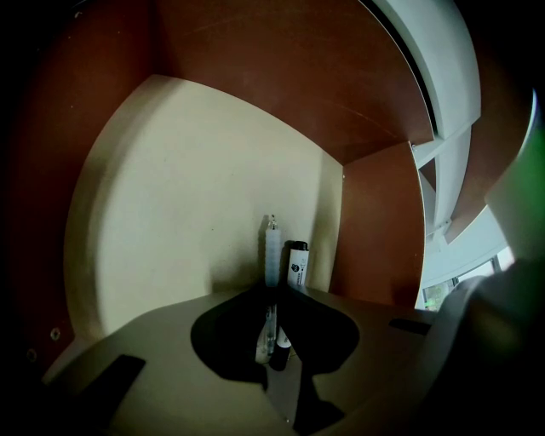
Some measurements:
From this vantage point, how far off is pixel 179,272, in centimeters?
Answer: Maybe 7 cm.
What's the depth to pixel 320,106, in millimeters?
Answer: 87 mm.
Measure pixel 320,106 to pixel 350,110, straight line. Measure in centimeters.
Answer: ~3 cm
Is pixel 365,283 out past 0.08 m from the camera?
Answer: Yes
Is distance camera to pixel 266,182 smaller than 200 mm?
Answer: Yes
